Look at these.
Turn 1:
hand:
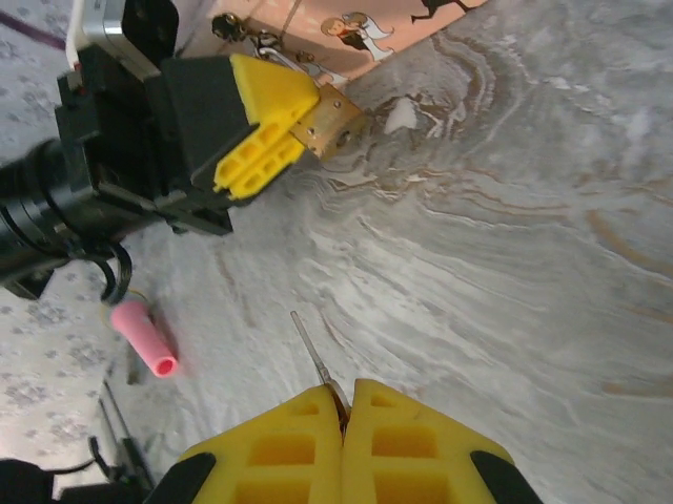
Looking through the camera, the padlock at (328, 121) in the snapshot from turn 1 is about 7.4 inches away.
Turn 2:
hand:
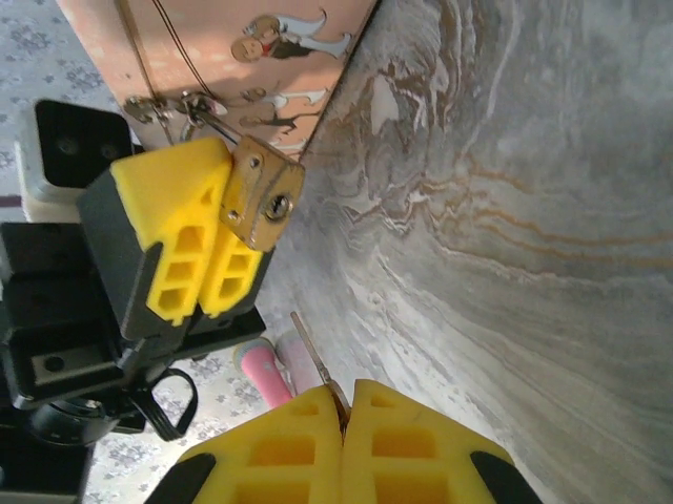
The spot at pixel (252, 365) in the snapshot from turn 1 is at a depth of 10.5 inches.
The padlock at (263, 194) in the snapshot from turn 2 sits 4.8 inches from the camera.
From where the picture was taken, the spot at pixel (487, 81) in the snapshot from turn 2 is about 3.3 inches away.
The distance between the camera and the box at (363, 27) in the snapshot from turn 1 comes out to 7.8 inches.
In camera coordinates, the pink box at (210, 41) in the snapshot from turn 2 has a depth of 5.1 inches.
